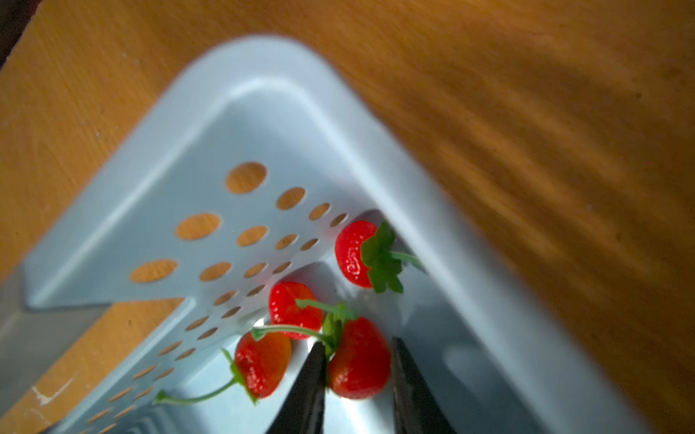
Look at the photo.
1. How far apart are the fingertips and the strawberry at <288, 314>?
3cm.
